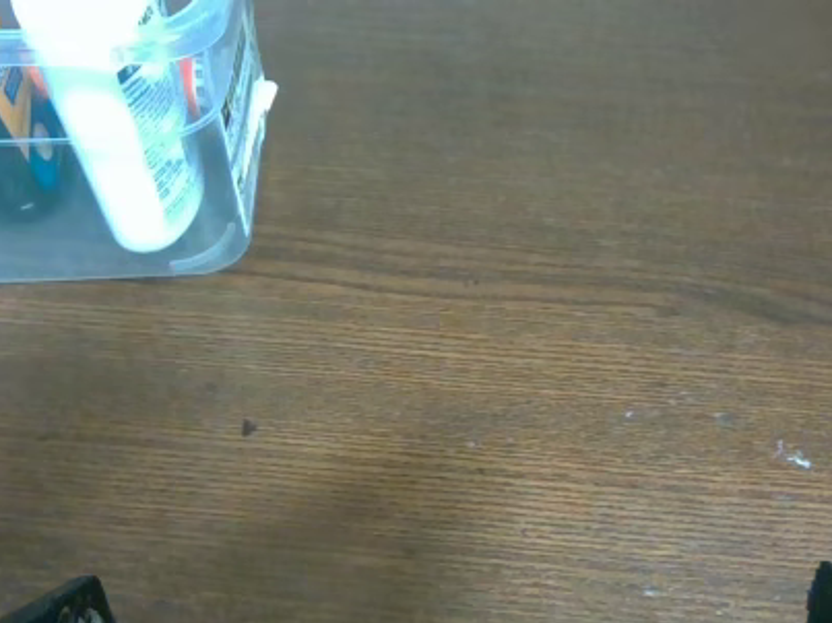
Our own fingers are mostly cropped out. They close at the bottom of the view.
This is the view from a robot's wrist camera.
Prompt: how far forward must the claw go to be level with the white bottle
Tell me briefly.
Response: 12.8 cm.

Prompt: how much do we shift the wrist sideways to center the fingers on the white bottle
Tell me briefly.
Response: Approximately 8.8 cm to the left.

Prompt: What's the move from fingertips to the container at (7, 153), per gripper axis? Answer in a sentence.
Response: It needs 12.8 cm to the left, 4.7 cm up and 13.4 cm forward.

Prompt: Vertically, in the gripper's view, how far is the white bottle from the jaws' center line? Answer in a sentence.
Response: Jog 6.1 cm up.

